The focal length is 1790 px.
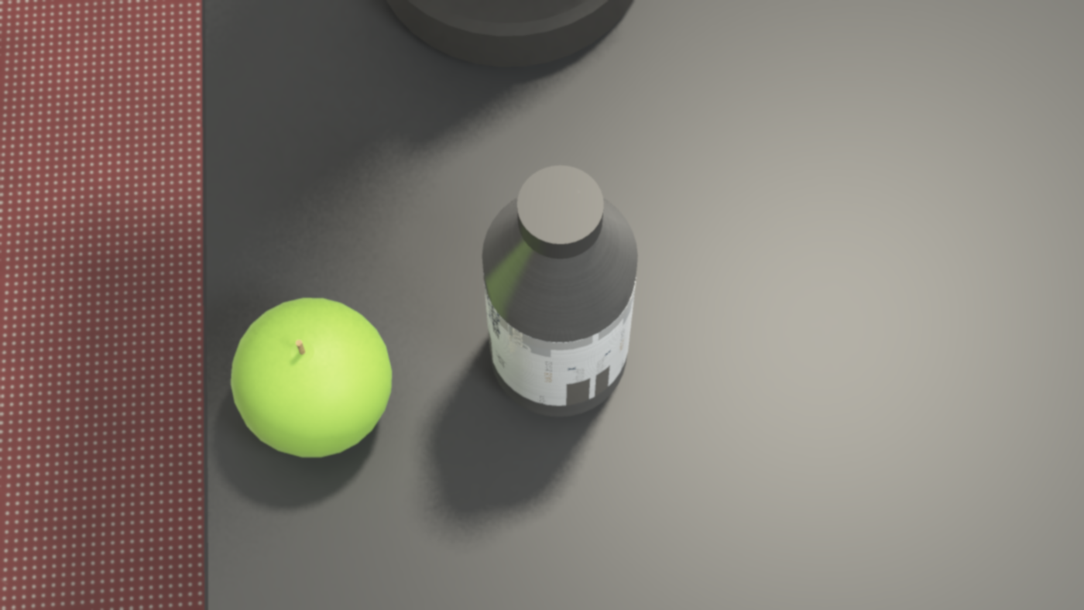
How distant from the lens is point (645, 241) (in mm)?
773

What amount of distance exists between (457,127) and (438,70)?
0.030m

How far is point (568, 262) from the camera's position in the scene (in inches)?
24.78

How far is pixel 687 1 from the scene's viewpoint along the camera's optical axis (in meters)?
0.817

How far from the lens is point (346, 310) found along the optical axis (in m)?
0.710

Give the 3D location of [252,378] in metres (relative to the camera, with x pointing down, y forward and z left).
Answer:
(0.029, 0.694, 0.112)

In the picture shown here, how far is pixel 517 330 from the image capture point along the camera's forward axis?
0.663m

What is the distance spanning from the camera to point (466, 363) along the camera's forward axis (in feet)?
2.467

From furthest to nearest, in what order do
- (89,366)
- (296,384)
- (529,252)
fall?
(89,366)
(296,384)
(529,252)

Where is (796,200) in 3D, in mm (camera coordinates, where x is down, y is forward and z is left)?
(-46, 780, -111)

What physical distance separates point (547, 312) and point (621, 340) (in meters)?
0.061

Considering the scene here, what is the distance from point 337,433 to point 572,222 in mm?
146

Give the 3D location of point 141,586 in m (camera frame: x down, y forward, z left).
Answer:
(0.240, 1.525, 0.342)

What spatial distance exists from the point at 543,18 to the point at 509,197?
0.258 ft

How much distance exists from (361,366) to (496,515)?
3.40 inches

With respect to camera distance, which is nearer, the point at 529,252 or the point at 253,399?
the point at 529,252

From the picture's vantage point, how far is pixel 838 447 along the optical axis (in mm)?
737

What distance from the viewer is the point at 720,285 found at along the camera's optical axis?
765 mm

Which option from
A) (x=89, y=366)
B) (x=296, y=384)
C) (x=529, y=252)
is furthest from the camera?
(x=89, y=366)

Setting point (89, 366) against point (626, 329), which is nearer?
point (626, 329)

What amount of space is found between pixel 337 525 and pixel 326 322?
87 millimetres

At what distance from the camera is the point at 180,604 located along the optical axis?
1519 millimetres
